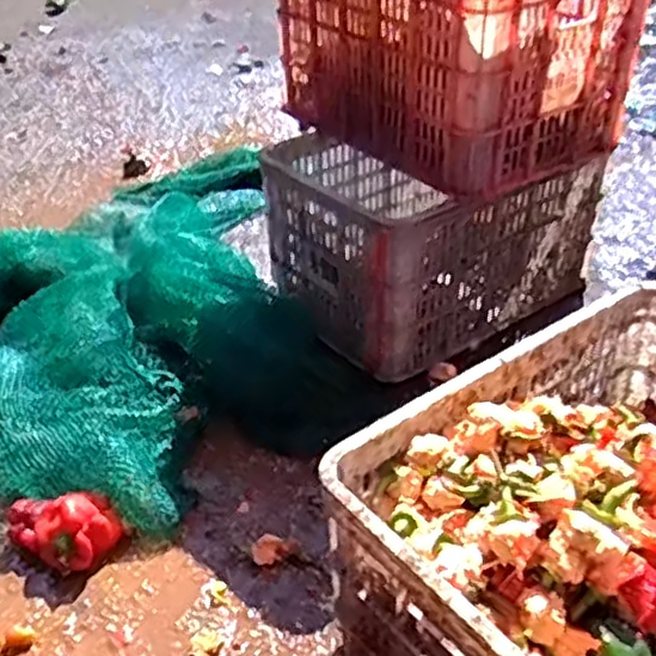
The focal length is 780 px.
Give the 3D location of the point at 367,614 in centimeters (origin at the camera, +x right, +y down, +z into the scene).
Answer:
(3.7, 26.7, 72.0)

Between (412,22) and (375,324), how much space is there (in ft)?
1.41

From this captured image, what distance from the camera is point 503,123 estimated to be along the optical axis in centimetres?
107.6

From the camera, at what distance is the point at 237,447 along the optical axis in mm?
1134

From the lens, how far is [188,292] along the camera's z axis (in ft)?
3.97

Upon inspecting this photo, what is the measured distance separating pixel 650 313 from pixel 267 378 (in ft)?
1.69

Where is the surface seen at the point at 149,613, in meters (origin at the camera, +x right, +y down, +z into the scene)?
(-0.212, 0.340, 0.912)

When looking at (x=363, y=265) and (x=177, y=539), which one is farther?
(x=363, y=265)

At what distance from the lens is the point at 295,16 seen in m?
1.30

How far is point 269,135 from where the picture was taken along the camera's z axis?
216.4cm

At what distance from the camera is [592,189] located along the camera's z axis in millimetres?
1355

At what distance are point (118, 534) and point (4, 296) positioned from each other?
611 millimetres

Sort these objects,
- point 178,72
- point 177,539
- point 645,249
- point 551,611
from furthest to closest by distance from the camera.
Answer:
point 178,72, point 645,249, point 177,539, point 551,611

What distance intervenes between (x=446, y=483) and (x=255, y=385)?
46.2cm

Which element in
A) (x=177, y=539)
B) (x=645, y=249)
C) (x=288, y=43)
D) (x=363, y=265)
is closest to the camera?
(x=177, y=539)

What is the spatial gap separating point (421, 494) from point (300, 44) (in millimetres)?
862

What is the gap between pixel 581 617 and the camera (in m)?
0.66

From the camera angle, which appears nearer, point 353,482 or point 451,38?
point 353,482

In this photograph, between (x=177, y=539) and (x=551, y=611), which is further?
(x=177, y=539)

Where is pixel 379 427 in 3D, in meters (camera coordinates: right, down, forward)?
(0.049, 0.096, 0.750)

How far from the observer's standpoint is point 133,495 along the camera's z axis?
100.4cm

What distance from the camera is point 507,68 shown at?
1.02 m

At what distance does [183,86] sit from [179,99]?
0.477ft
